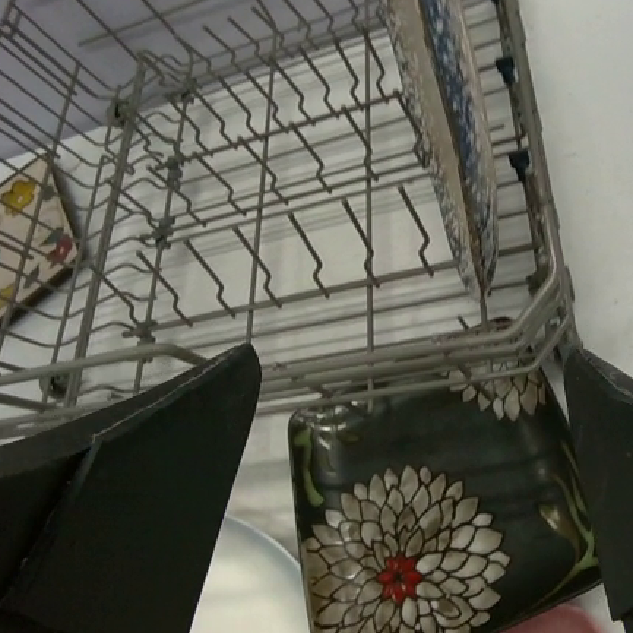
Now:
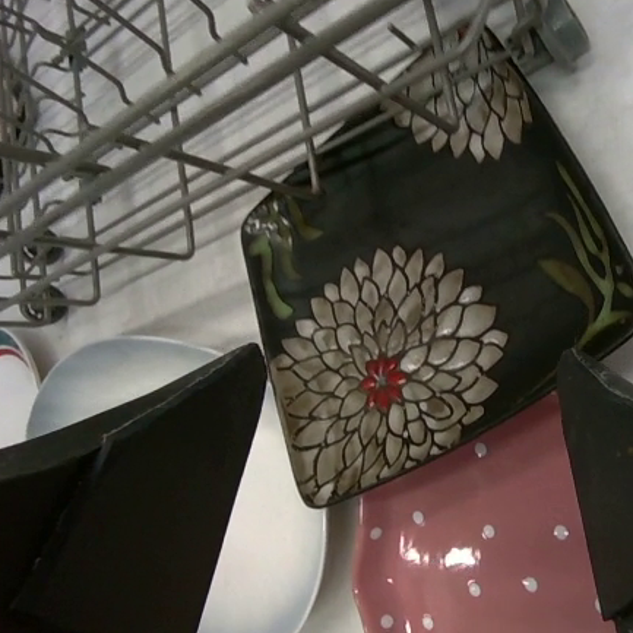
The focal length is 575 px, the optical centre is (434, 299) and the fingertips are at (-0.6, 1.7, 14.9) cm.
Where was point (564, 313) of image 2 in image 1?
[556, 549]
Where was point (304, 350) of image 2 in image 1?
[330, 537]
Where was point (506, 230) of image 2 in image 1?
[515, 477]
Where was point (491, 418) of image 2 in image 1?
[497, 625]
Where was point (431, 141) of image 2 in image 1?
[463, 392]
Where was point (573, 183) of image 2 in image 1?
[572, 458]
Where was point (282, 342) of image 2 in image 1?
[312, 527]
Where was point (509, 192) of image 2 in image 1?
[520, 449]
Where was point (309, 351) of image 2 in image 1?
[334, 539]
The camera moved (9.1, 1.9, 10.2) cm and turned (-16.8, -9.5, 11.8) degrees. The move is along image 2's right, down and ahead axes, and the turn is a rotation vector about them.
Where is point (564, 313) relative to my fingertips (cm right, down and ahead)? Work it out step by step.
Same point in image 1: (556, 549)
Lens distortion: small
With the camera's turn undone = (556, 549) rotated by (16.8, 9.5, -11.8) degrees = (679, 337)
Parallax in x = 679 − 564 = 115 px
Pixels from centre = 679 − 434 = 245 px
Depth = (focal length × move right − pixels from centre × move ahead) / parallax = (575 × 9.1 − 245 × 10.2) / 115 = (5232.5 − 2499) / 115 = 2733.5 / 115 = 23.8 cm
Right of the camera = (x − centre x) × depth / focal length = (564 − 434) × 23.8 / 575 = 5.4 cm
Down from the camera = (y − centre y) × depth / focal length = (313 − 299) × 23.8 / 575 = 0.6 cm
Offset = (right, down, depth) − fingertips = (5.4, 0.6, 23.8) − (-0.6, 1.7, 14.9) = (6.0, -1.1, 8.9) cm
Between the fingers? no
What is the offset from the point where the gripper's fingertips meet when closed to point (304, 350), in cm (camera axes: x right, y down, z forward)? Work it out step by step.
Same point in image 1: (330, 537)
Lens distortion: small
With the camera's turn undone = (330, 537) rotated by (16.8, 9.5, -11.8) degrees = (460, 361)
Parallax in x = 460 − 304 = 156 px
Pixels from centre = 460 − 434 = 26 px
Depth = (focal length × move right − pixels from centre × move ahead) / parallax = (575 × 9.1 − 26 × 10.2) / 156 = (5232.5 − 265.2) / 156 = 4967.3 / 156 = 31.8 cm
Right of the camera = (x − centre x) × depth / focal length = (304 − 434) × 31.8 / 575 = -7.2 cm
Down from the camera = (y − centre y) × depth / focal length = (350 − 299) × 31.8 / 575 = 2.8 cm
Offset = (right, down, depth) − fingertips = (-7.2, 2.8, 31.8) − (-0.6, 1.7, 14.9) = (-6.6, 1.1, 16.9) cm
Between the fingers? no
